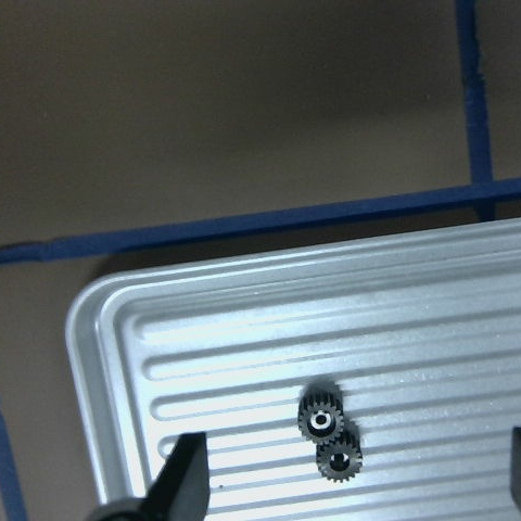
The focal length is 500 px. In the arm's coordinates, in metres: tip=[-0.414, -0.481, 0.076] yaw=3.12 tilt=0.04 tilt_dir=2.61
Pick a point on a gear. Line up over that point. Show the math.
Gear: pixel (320, 415)
Spot straight below the gripper: (339, 365)
Gap right in the picture: about -0.010 m
Gap up in the picture: about -0.021 m
Picture right, in the arm's axes = (cos(yaw), sin(yaw)) = (cos(3.12), sin(3.12)) = (-1.000, 0.022)
Picture up, in the arm's axes = (-sin(yaw), cos(yaw)) = (-0.022, -1.000)
Move = gap right * picture right + gap up * picture up = -0.010 * (-1.000, 0.022) + (-0.021) * (-0.022, -1.000) = (0.010, 0.021) m
New position = tip + move = (-0.414, -0.481) + (0.010, 0.021) = (-0.404, -0.460) m
Distance to move = sqrt(0.010^2 + 0.021^2) = 0.023 m
Lined up already (within 0.02 m)? 0.023 >= 0.02, so no
